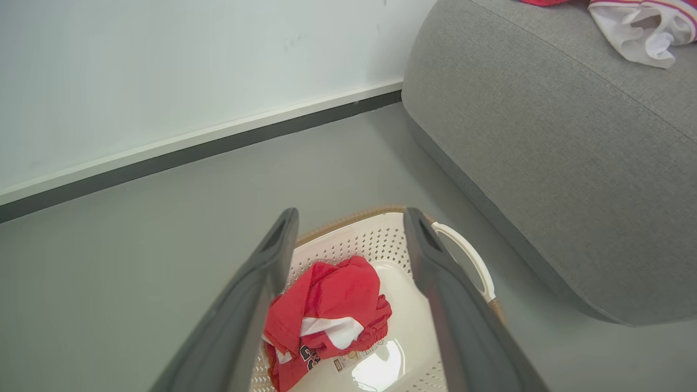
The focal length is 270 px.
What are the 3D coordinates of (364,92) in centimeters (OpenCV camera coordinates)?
(3.4, -28.3, 64.2)

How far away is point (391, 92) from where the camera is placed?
0.680 metres

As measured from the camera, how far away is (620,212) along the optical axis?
0.929ft

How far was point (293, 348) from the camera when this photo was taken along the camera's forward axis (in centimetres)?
33.8

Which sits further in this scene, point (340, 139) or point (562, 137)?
point (340, 139)

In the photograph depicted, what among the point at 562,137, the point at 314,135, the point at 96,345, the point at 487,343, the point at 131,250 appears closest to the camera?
the point at 487,343

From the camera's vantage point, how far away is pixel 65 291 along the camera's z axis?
0.409 meters

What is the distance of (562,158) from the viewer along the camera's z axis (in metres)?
0.317

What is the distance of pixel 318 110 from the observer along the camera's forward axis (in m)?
0.615

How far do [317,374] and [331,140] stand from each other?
18.96 inches

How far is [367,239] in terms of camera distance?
407mm

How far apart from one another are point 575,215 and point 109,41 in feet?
2.242

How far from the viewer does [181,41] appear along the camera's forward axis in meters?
0.401

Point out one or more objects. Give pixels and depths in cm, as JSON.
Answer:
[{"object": "clothing", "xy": [326, 304], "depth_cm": 36.0}, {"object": "basket", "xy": [380, 239], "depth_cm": 41.8}]

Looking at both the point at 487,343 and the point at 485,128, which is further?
the point at 485,128

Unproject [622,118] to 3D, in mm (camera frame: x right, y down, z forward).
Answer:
(291, -97, 268)

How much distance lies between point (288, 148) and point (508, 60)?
1.472ft

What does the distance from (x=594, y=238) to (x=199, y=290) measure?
0.572 metres
